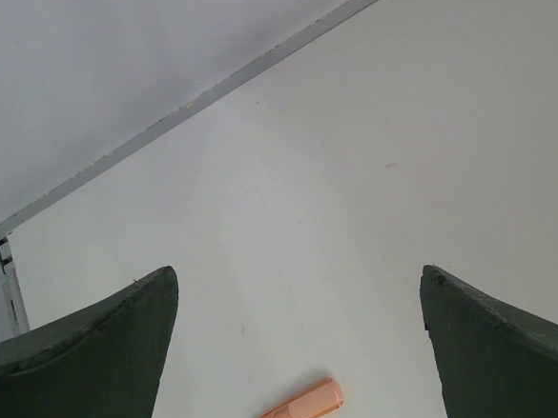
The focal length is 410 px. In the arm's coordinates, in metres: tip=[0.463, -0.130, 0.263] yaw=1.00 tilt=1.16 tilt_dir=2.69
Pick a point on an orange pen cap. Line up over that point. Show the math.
Orange pen cap: pixel (320, 400)
Where the gripper would land: (372, 311)
Offset right in the image: about -0.049 m
Offset up in the image: about -0.078 m
Image right, in the arm's axes = (cos(yaw), sin(yaw)) = (cos(1.00), sin(1.00)) = (0.540, 0.841)
Image up, in the arm's axes = (-sin(yaw), cos(yaw)) = (-0.841, 0.540)
Move = offset right * image right + offset up * image up = -0.049 * (0.540, 0.841) + (-0.078) * (-0.841, 0.540) = (0.039, -0.083) m
New position = tip + move = (0.463, -0.130) + (0.039, -0.083) = (0.502, -0.213) m
Length of the move = sqrt(0.039^2 + (-0.083)^2) = 0.092 m
Lined up already (within 0.02 m)? 0.092 >= 0.02, so no
